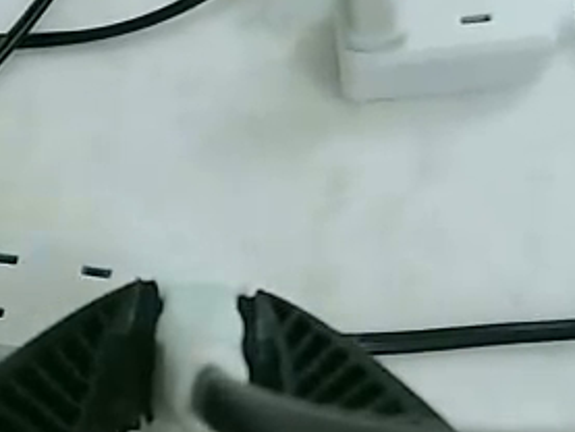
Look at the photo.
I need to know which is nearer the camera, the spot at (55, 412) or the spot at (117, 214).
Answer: The spot at (55, 412)
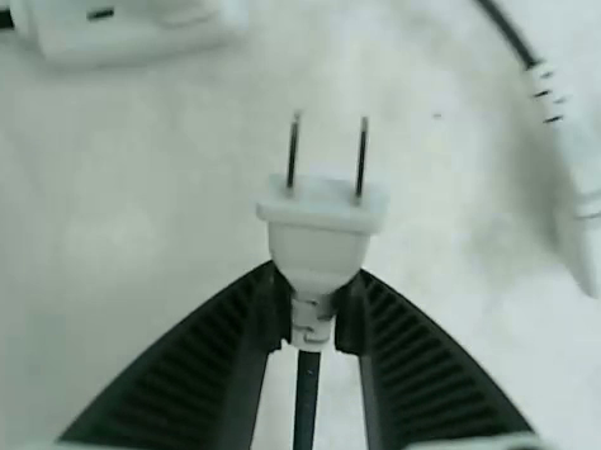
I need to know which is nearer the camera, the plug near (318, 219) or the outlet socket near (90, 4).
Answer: The plug
